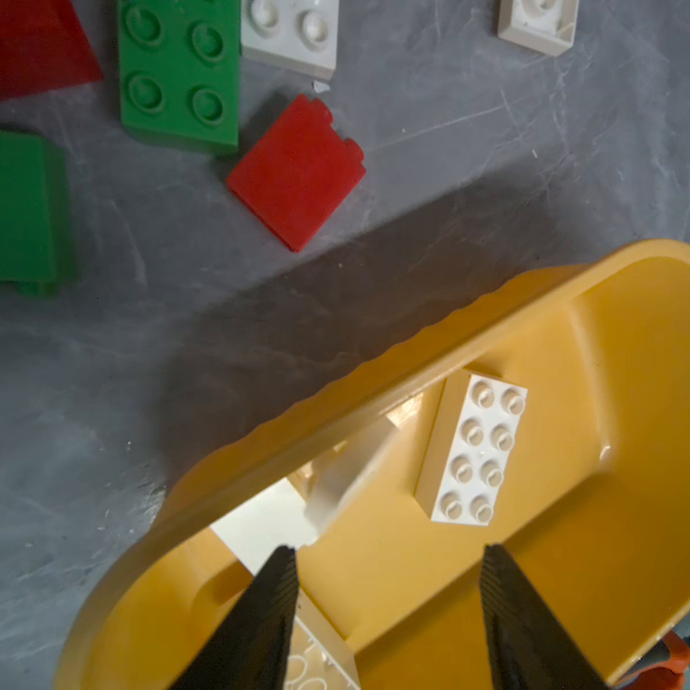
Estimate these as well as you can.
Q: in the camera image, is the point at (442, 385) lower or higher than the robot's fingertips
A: higher
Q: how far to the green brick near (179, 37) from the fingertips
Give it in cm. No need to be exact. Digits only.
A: 15
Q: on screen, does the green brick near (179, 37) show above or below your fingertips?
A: above
